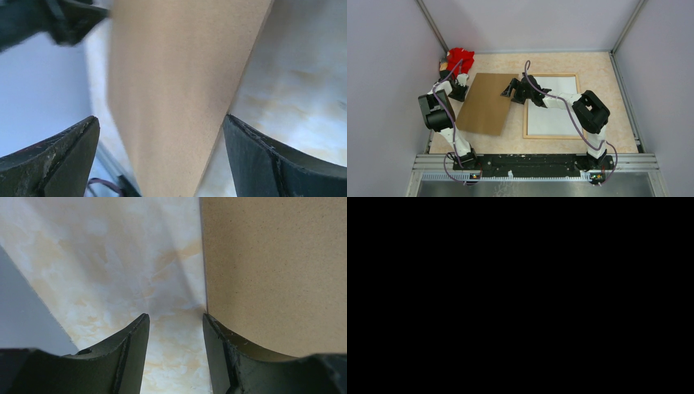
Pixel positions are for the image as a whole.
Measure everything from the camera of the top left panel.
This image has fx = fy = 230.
The depth of the spot at pixel (69,71) exceeds that of the spot at pixel (295,88) by 15.4 inches.
From the camera, the spot at pixel (118,145) is more distant than the spot at pixel (33,183) by 16.9 inches.
The image puts the spot at pixel (61,128) at a depth of 23.8 inches.
